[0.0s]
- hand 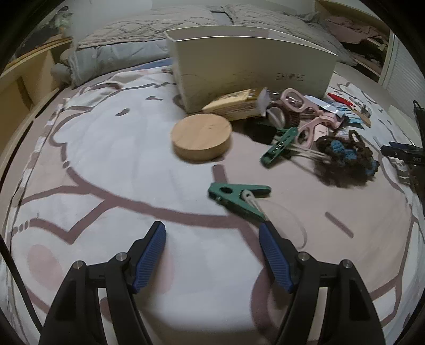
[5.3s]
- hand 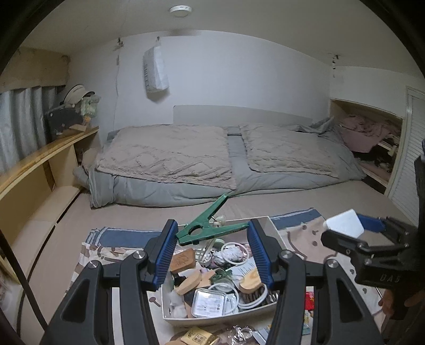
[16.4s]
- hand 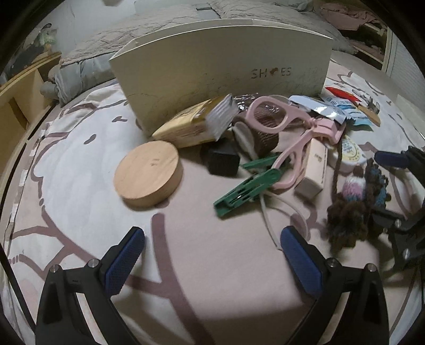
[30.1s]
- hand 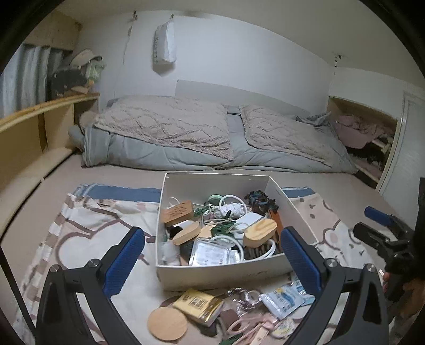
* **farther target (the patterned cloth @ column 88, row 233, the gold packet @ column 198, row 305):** the patterned cloth
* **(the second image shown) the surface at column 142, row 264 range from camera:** 6.8 centimeters
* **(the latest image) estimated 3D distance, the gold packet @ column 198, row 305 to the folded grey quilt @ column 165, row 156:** 60.0 centimeters
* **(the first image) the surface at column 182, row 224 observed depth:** 12.4 centimeters
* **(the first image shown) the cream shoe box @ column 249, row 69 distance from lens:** 18.6 centimeters
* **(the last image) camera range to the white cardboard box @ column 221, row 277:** 24.3 centimeters
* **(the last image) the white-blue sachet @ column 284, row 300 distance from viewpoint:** 22.7 centimeters
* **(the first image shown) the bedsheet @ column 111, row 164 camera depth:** 16.3 centimeters
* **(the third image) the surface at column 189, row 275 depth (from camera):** 9.5 centimeters
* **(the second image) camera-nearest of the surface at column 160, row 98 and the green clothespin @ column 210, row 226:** the green clothespin @ column 210, row 226
